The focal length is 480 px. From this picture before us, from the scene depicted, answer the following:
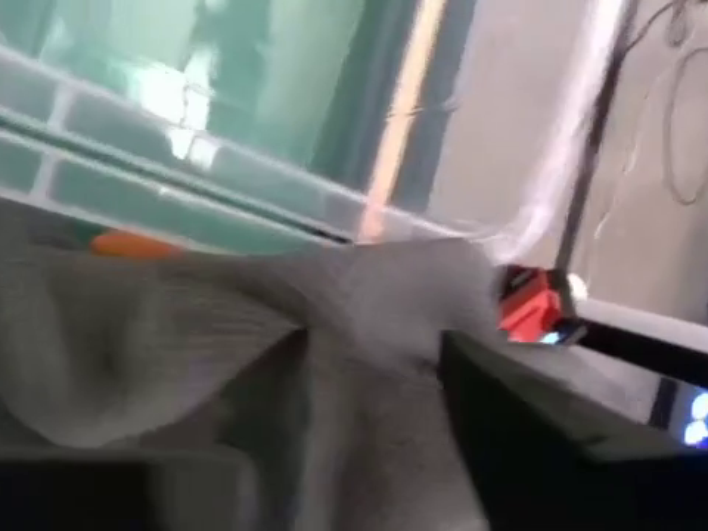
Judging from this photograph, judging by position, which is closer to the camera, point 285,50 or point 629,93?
point 285,50

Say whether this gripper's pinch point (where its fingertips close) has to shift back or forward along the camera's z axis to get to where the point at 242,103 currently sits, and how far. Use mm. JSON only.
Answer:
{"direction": "forward", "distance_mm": 142}

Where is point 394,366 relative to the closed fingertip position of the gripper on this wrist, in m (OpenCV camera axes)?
(0.003, 0.005, 0.004)

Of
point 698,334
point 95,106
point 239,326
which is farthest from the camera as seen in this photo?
point 698,334

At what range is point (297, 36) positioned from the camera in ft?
0.85

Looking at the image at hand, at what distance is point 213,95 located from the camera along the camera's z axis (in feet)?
0.80

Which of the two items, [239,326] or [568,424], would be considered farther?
[239,326]

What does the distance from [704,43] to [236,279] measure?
8.031 feet

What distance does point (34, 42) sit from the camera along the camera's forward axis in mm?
200

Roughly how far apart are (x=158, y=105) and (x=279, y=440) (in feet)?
0.68

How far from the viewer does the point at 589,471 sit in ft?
0.19

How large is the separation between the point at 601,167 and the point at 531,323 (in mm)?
929

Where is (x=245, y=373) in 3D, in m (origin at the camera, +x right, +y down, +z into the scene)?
(-0.018, 0.018, 0.079)

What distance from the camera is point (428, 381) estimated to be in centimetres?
11.3

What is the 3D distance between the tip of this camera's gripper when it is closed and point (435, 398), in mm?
18

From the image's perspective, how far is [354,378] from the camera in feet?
0.37

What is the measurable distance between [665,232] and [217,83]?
219.5 cm

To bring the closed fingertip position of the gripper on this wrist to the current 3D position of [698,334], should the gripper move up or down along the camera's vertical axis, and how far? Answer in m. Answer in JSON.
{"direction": "down", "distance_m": 0.166}

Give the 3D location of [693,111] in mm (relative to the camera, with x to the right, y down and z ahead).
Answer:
(1361, -618, 1957)

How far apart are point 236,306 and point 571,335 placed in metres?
1.14

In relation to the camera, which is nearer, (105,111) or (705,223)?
(105,111)

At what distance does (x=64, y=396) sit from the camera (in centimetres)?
11.5

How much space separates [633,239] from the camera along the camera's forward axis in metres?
1.88

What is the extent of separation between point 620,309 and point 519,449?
5.379 feet

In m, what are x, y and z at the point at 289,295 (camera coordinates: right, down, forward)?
(-0.015, 0.007, 0.114)

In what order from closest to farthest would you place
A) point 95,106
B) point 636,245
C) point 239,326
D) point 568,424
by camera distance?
point 568,424
point 239,326
point 95,106
point 636,245

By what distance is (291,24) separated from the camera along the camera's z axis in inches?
10.11
